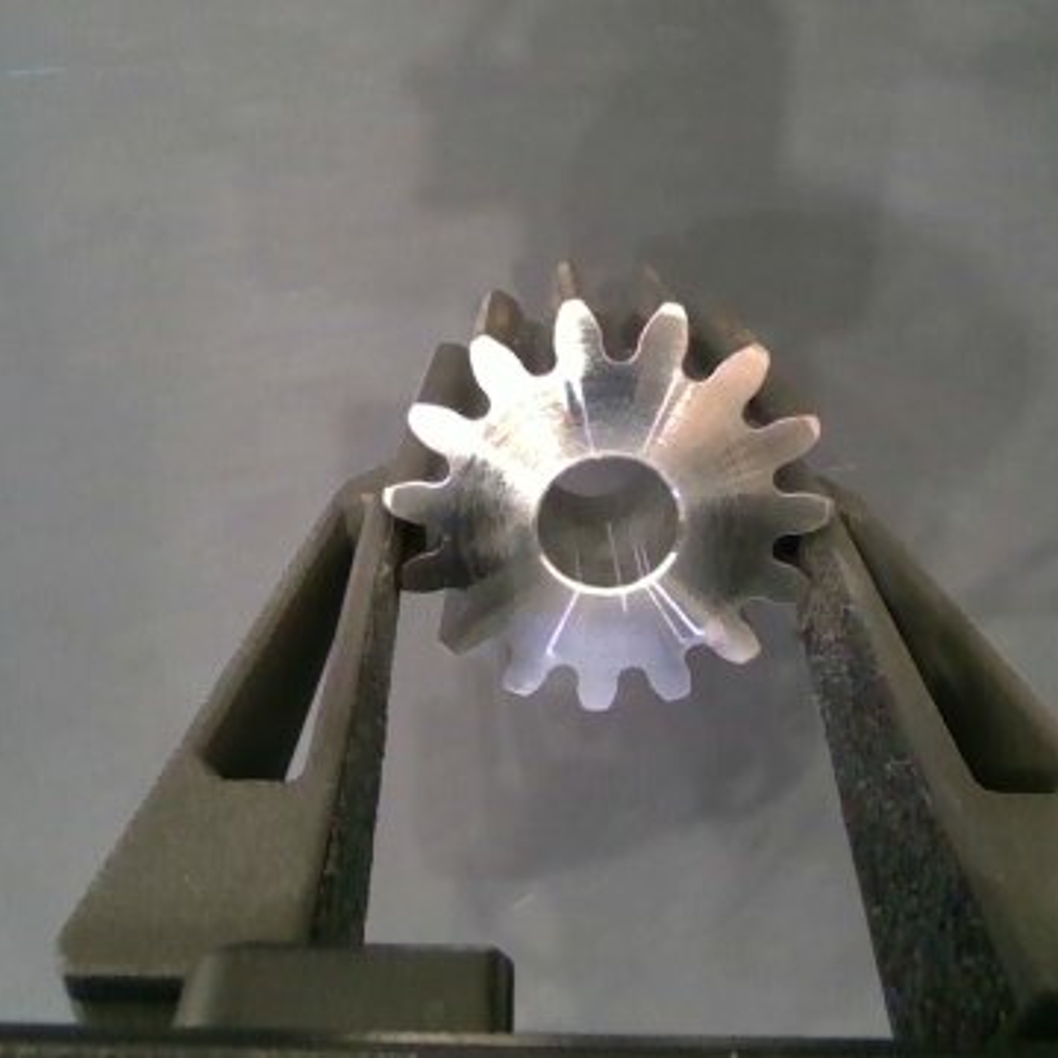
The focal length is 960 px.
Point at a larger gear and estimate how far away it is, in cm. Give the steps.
Position in the image: (609, 574)
Endpoints: (462, 567), (807, 417)
Apparent size = √((807 - 462)² + (567 - 417)²) = 376 px
True size ≈ 4.1 cm
Distance = focal length × true size / apparent size = 960 × 4.1 / 376 = 10.5 cm
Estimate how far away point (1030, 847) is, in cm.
7.2
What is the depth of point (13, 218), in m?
0.175
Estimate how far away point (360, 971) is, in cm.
6.0
